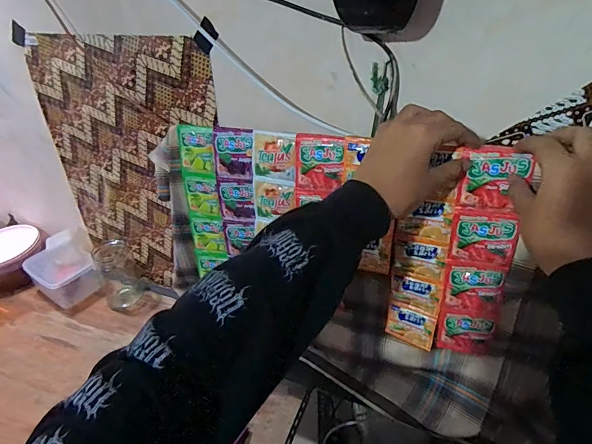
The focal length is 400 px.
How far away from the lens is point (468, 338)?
58.5 cm

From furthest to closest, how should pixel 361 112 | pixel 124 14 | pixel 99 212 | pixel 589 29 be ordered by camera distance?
pixel 99 212
pixel 124 14
pixel 361 112
pixel 589 29

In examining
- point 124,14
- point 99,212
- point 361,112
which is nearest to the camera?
point 361,112

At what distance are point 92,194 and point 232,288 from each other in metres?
0.79

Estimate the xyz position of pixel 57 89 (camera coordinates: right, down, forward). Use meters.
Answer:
(-0.522, -0.289, 0.829)

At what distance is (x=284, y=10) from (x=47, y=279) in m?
0.90

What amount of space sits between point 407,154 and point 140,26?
22.47 inches

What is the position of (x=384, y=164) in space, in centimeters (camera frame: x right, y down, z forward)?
(8.8, -5.8, 41.0)

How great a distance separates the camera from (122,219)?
98.7cm

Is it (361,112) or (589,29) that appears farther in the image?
(361,112)

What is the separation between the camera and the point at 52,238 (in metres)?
1.03

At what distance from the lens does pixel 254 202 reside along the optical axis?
61.0cm

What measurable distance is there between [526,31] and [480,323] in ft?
1.22

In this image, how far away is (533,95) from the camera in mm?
520

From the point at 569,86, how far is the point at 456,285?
0.28 m

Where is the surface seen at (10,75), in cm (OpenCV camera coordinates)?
(-71.5, -36.6, 94.1)

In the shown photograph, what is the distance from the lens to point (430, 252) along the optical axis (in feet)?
1.79

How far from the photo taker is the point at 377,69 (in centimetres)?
56.2

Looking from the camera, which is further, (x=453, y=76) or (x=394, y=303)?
(x=394, y=303)

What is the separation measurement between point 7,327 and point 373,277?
91.4 cm

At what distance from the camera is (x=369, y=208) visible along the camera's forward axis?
0.39 metres

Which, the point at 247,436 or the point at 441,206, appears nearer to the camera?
the point at 441,206

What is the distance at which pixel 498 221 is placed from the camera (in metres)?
0.49
